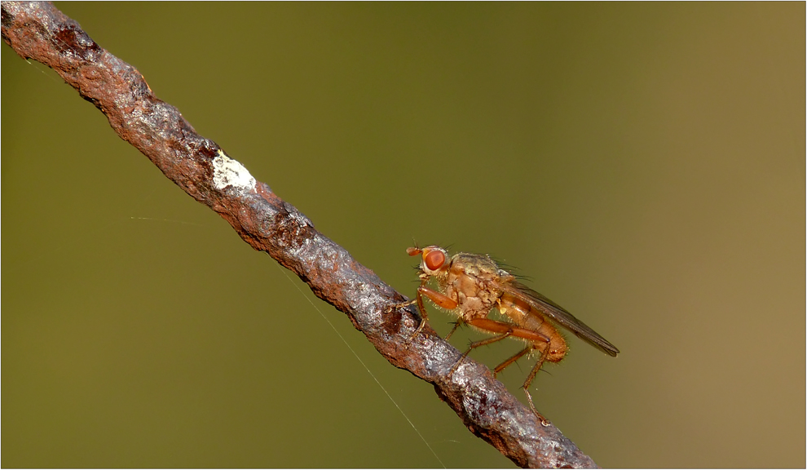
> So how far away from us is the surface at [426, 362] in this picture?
26 millimetres
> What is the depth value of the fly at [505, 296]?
36 millimetres
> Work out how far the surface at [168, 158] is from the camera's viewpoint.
25 millimetres
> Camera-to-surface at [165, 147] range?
25 millimetres
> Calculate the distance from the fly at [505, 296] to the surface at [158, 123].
19 millimetres
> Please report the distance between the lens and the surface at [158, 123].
25 millimetres
